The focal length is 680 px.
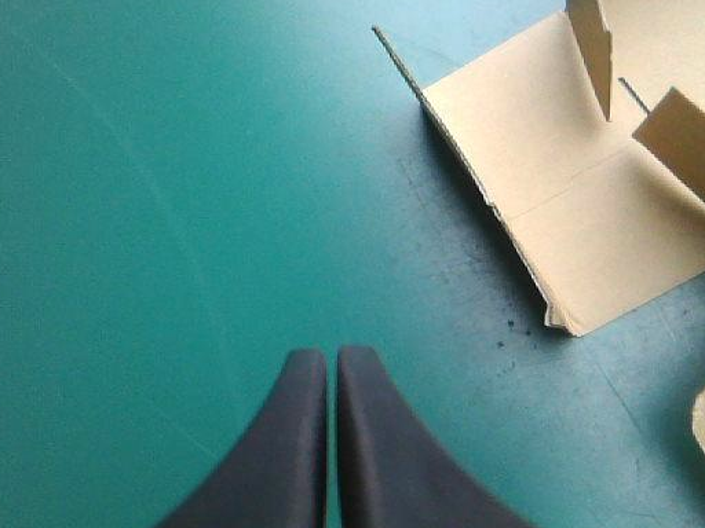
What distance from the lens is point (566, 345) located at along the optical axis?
0.365 metres

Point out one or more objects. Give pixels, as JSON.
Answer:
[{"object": "side panel", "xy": [539, 172]}, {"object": "cover", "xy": [523, 136]}]

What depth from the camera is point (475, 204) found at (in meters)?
0.398

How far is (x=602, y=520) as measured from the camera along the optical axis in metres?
0.341

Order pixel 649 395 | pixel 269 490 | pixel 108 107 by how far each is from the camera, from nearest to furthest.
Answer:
pixel 269 490
pixel 649 395
pixel 108 107

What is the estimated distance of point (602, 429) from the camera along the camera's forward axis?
35.0cm

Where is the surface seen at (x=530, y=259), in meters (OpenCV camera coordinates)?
(0.096, -0.003, 0.373)

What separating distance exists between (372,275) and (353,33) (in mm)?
172

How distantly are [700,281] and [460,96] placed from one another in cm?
16.5

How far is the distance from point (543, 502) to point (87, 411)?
0.883 ft

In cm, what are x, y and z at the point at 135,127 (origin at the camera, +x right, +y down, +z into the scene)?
(-15.6, -9.9, 48.0)

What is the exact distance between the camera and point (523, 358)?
1.210ft

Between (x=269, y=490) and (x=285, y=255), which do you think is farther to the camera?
(x=285, y=255)

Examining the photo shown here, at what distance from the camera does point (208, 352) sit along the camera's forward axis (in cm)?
41.5

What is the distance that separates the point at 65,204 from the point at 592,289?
35.3 centimetres

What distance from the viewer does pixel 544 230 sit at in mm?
376

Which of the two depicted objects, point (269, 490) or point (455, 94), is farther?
point (455, 94)

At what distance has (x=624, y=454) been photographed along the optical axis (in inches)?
13.59
